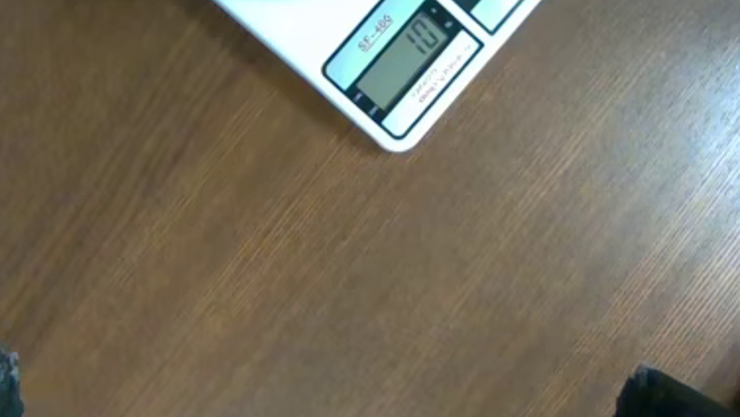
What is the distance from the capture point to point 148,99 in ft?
1.104

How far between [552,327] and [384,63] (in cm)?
16.6

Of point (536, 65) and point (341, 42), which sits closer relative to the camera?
point (341, 42)

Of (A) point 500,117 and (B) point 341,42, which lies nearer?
(B) point 341,42

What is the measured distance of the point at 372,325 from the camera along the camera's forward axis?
1.134ft

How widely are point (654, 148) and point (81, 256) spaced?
1.031ft

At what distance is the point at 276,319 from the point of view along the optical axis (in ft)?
1.123

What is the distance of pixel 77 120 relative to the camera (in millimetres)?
335

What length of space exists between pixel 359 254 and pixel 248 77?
0.112 m

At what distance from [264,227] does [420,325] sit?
0.098 metres

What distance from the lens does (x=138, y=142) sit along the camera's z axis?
0.337 m

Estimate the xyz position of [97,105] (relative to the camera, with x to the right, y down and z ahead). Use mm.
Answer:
(-148, -56, 335)

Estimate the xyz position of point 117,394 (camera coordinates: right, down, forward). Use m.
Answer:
(-0.135, 0.099, 0.338)

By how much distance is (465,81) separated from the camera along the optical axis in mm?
332

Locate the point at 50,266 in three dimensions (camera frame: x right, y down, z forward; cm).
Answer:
(-17.2, 3.1, 33.5)

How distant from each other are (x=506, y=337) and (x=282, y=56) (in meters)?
0.189

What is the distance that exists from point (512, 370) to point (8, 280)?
27.5 centimetres

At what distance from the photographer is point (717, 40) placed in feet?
1.163

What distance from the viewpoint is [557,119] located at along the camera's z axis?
0.350 meters

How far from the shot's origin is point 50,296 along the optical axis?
1.099ft
